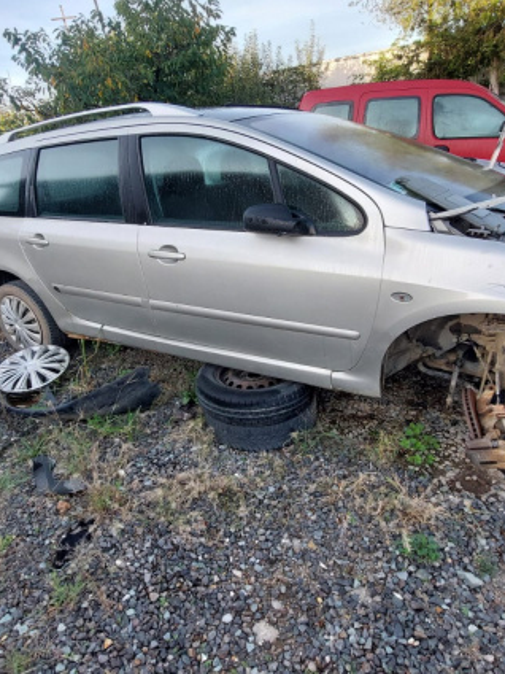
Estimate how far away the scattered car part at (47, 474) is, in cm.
221.7
